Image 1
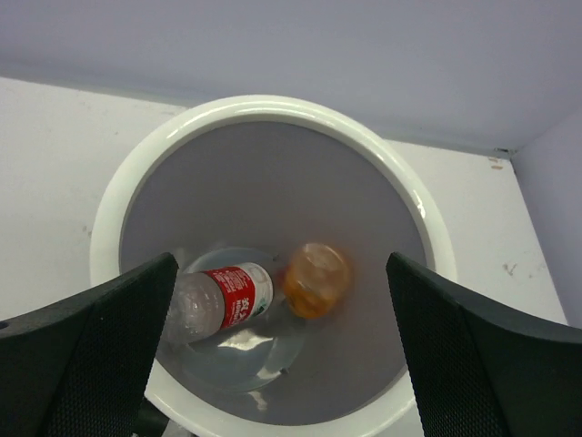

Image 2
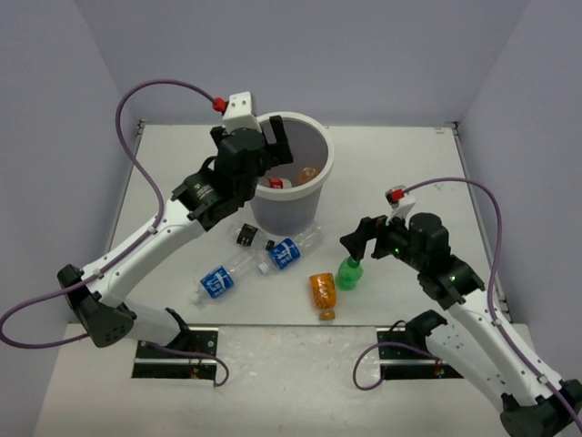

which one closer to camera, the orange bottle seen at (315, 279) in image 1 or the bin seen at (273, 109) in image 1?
The bin

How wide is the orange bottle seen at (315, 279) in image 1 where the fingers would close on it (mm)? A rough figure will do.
About 84 mm

